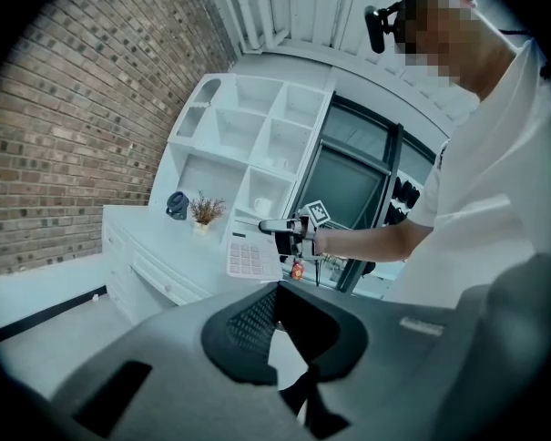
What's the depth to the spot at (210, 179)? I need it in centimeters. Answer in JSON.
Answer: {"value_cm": 106}
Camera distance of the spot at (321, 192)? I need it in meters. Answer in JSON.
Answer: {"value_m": 1.43}
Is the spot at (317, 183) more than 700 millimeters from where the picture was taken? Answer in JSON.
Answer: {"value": true}
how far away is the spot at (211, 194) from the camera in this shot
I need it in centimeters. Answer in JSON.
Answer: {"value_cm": 108}
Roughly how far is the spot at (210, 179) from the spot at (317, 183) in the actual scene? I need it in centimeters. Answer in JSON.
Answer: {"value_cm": 106}
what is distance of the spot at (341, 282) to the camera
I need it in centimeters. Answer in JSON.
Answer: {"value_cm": 148}
